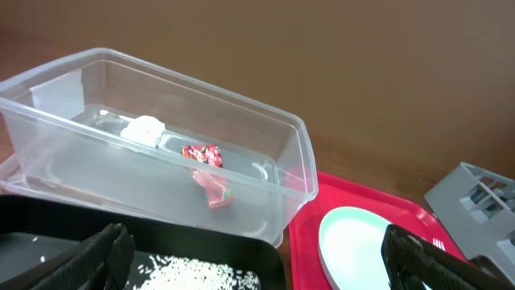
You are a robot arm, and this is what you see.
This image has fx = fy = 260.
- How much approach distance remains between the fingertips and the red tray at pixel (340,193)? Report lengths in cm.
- 30.4 centimeters
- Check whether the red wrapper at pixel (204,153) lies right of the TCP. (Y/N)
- N
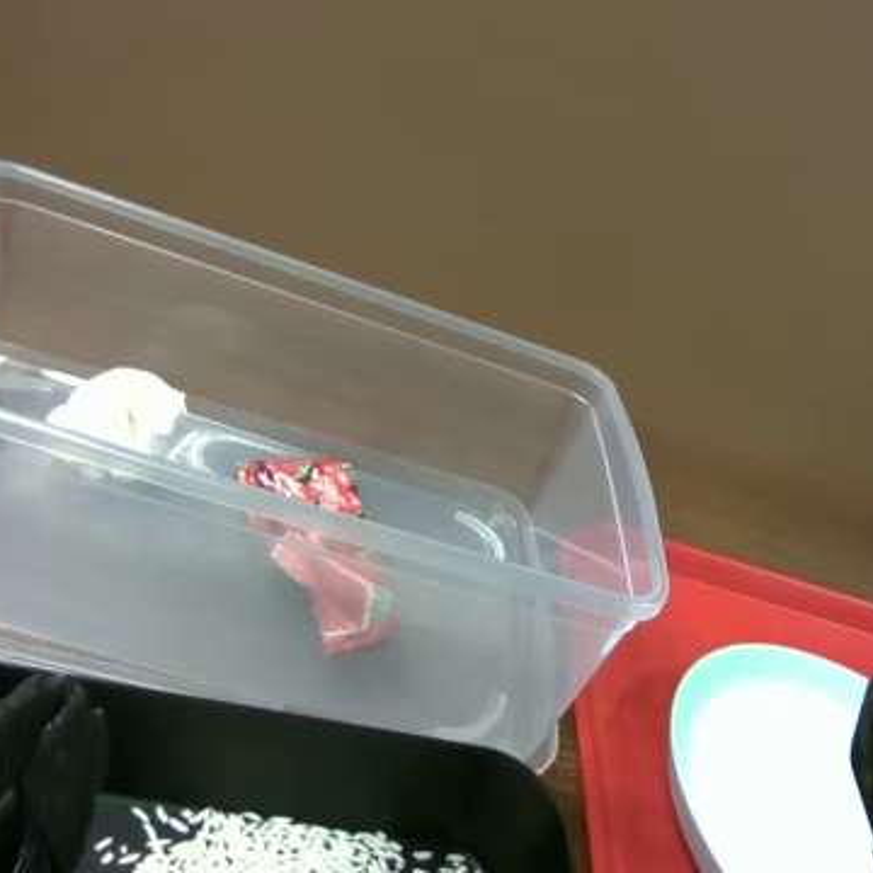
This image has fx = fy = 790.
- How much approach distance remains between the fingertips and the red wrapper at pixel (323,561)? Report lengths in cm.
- 12.5 centimeters
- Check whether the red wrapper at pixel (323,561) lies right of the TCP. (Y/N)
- N
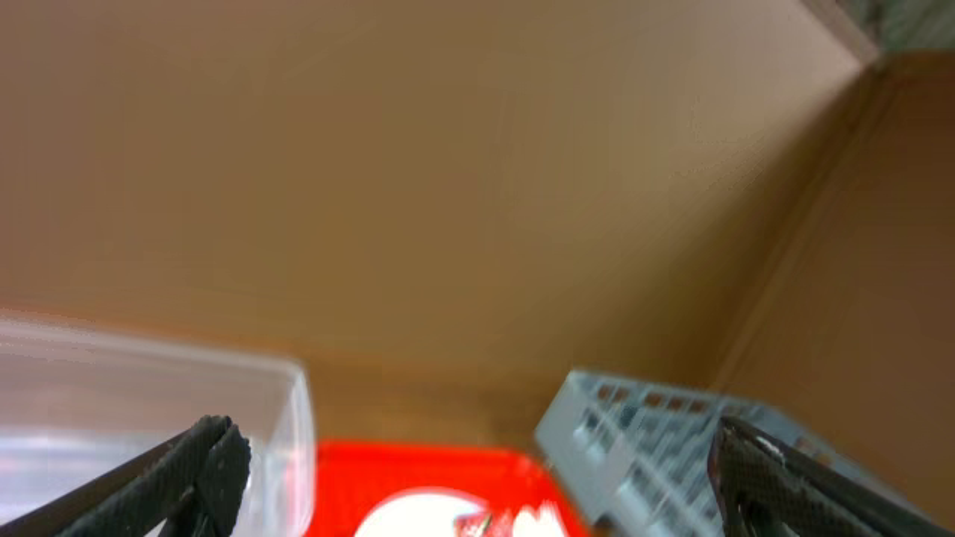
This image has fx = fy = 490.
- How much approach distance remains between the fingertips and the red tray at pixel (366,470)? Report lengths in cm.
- 27.4 centimeters
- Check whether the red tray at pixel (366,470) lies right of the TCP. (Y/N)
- N
